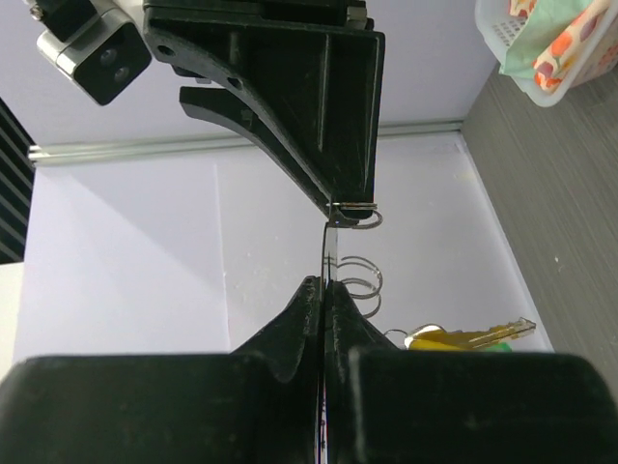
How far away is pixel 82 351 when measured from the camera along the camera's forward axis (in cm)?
72.9

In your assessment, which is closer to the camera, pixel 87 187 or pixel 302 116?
pixel 302 116

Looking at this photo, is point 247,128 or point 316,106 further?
point 247,128

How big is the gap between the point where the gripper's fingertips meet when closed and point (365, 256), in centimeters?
70.4

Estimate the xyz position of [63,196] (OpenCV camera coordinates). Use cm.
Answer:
(-49.1, -7.0, 85.3)

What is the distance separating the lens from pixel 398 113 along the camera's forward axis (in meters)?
0.94

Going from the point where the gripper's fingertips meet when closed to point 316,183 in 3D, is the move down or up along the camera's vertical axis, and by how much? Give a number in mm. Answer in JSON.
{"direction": "up", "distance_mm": 41}

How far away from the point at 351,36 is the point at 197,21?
6.4 cm

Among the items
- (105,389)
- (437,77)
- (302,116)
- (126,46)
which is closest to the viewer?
(105,389)

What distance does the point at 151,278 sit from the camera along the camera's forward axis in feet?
2.60

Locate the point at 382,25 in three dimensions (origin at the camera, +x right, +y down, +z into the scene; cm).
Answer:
(13.2, -36.7, 73.6)

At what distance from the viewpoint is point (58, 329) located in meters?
0.74

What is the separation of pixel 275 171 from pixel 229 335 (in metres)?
0.36

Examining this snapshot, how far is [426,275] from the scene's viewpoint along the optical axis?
83.3 centimetres

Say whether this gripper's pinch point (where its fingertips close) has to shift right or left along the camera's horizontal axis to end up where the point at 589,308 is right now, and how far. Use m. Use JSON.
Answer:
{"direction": "right", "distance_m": 0.447}

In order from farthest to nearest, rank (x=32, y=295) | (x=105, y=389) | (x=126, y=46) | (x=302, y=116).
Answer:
(x=32, y=295) > (x=126, y=46) > (x=302, y=116) > (x=105, y=389)

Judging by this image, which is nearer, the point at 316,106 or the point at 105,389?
the point at 105,389

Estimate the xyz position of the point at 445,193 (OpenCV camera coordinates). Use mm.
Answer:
(309, -86, 928)

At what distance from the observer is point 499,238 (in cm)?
87.5

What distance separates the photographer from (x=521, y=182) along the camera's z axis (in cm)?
77.7

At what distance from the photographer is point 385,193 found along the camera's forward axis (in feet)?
3.00

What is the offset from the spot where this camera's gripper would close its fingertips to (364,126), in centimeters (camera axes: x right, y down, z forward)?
(2.1, -6.6, 3.9)

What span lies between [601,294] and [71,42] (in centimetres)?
72.6

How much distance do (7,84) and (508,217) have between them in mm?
952

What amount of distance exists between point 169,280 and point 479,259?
0.62 metres

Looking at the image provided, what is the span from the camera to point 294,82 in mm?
185

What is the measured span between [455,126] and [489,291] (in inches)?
16.12
